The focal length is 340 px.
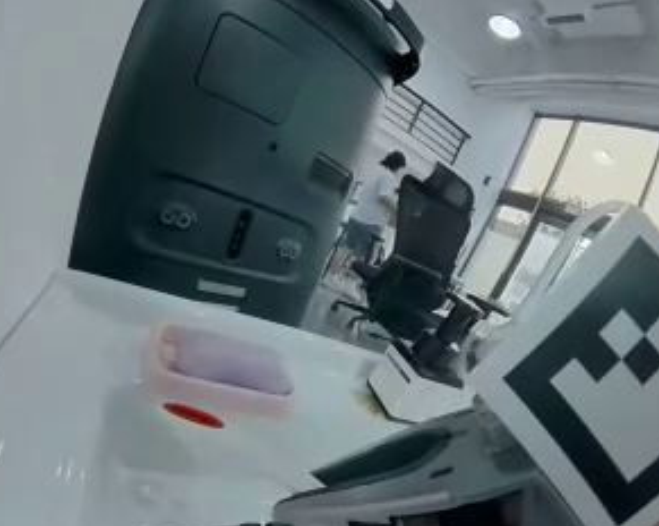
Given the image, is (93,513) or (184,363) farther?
(184,363)

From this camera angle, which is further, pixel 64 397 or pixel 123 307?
pixel 123 307

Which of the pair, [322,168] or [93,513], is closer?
[93,513]

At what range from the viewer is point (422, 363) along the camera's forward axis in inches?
13.30

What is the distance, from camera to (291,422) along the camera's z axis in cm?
26.2

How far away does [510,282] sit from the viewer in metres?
5.585

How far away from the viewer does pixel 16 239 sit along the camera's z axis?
15.0 centimetres

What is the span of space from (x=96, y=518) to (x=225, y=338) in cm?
16.9

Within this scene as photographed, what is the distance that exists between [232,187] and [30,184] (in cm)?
40.3

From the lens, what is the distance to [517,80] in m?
5.680

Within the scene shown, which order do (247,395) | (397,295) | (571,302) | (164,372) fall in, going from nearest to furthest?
(571,302) → (164,372) → (247,395) → (397,295)

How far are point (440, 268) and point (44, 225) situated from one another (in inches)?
69.05

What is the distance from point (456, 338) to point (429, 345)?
0.033m

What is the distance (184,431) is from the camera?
0.201m

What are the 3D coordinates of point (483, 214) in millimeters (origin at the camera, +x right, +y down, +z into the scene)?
(2807, -957, 6386)

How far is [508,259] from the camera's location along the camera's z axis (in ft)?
18.839

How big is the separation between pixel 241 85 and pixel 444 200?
1432 millimetres

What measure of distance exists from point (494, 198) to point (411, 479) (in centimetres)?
702.9

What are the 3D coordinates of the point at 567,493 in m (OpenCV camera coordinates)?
(0.063, 0.052, 0.068)

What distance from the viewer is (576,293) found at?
83 millimetres

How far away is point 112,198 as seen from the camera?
1.460 ft

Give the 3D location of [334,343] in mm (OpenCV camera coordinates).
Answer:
(7, 91, 387)

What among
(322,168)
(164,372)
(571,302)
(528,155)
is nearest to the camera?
(571,302)
